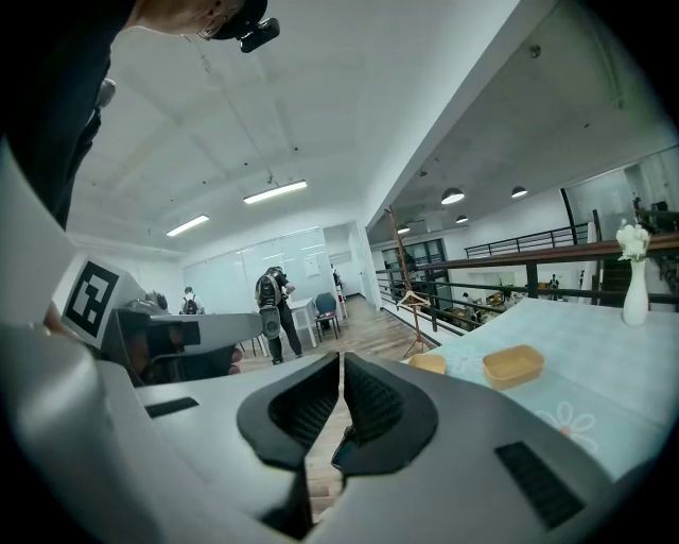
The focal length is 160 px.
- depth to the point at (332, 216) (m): 3.85
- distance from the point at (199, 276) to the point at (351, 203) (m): 4.61
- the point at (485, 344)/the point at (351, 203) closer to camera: point at (485, 344)
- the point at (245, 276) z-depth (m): 3.73
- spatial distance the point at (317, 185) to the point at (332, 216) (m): 0.90
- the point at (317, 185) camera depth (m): 3.75
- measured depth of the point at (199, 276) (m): 3.61
